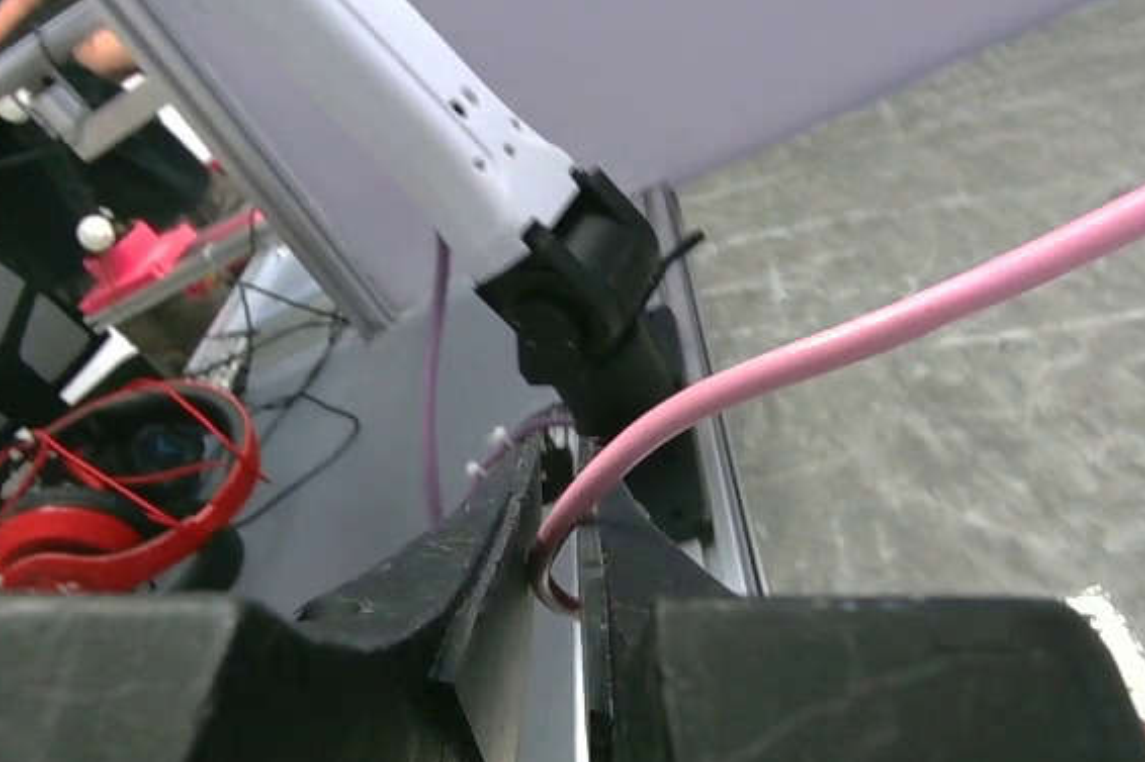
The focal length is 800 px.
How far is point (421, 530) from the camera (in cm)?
50.5
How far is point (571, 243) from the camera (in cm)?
38.0
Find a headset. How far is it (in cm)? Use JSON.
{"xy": [112, 492], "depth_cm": 51.3}
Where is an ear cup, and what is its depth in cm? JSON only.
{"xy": [67, 520], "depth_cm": 48.9}
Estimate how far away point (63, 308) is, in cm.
193.8
